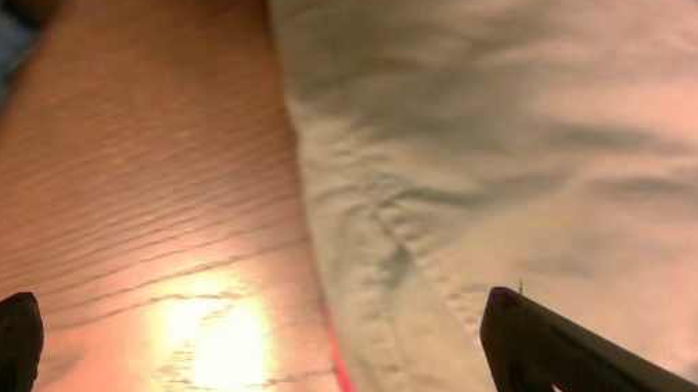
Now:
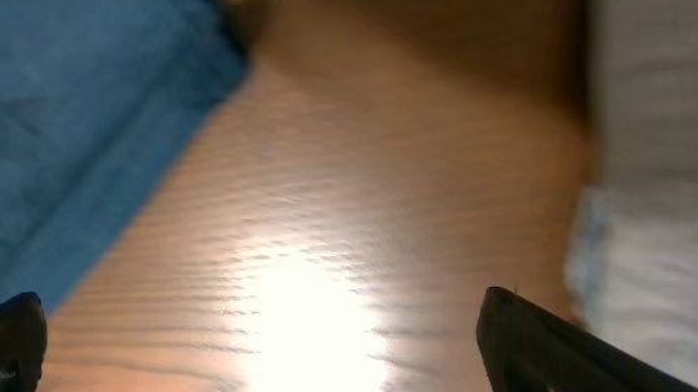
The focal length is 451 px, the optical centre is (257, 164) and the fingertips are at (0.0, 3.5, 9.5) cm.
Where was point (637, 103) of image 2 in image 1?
[293, 37]
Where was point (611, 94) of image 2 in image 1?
[279, 33]
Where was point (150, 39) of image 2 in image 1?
out of view
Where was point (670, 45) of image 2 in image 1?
out of view
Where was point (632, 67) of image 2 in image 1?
[287, 12]
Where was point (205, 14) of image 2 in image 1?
out of view
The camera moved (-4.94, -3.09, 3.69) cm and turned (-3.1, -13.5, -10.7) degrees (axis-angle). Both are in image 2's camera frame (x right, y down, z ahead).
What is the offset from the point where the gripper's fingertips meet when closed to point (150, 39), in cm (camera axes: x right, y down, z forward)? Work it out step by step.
Match in image 1: out of view, so can't triangulate
Depth by eye ≈ 19.3 cm
Right of the camera = (x - centre x) · depth / focal length = (150 - 257) · 19.3 / 451 = -4.6 cm
Down from the camera = (y - centre y) · depth / focal length = (39 - 164) · 19.3 / 451 = -5.3 cm
Offset = (right, down, depth) - fingertips = (-4.6, -5.3, 19.3) - (0.0, 3.5, 9.5) = (-4.6, -8.8, 9.8) cm
Is that point where the fingertips would close? no
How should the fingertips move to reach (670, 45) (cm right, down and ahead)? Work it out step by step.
Match in image 1: out of view, so can't triangulate
Depth by eye ≈ 12.5 cm
Right of the camera ≈ 11.6 cm
Down from the camera ≈ -3.3 cm
Offset = (right, down, depth) - fingertips = (11.6, -3.3, 12.5) - (0.0, 3.5, 9.5) = (11.6, -6.8, 3.0) cm
Is that point where the fingertips would close? no
